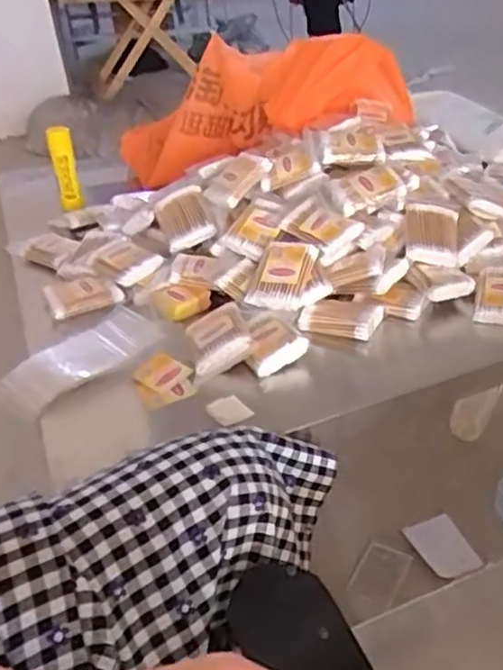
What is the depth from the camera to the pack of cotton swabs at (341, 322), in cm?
69.3
